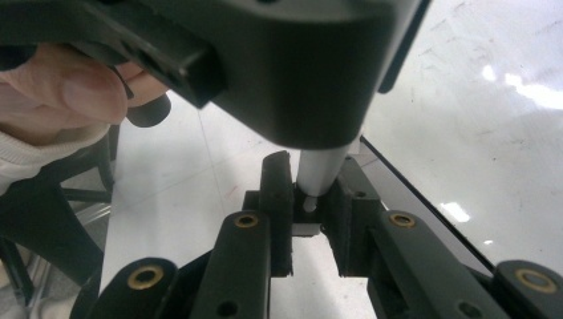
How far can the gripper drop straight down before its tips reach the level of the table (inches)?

The tool tip's height over the table is 3.5 in.

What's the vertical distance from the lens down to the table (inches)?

The lens's height over the table is 7.0 in.

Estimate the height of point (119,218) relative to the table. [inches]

Measured up from the table, point (119,218) is at 0.0 in.

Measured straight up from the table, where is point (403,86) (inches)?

Point (403,86) is 2.2 in above the table.

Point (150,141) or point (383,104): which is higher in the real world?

The one that's higher is point (383,104).

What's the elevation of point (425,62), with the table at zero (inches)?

Point (425,62) is 2.7 in above the table.

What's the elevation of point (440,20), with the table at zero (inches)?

Relative to the table, the height of point (440,20) is 3.2 in.

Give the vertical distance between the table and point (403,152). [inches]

Measured up from the table, point (403,152) is at 1.5 in.

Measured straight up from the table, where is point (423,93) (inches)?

Measured up from the table, point (423,93) is at 2.3 in.

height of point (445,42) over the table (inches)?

Measured up from the table, point (445,42) is at 3.0 in.

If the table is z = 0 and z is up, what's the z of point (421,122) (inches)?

Relative to the table, the height of point (421,122) is 2.0 in.

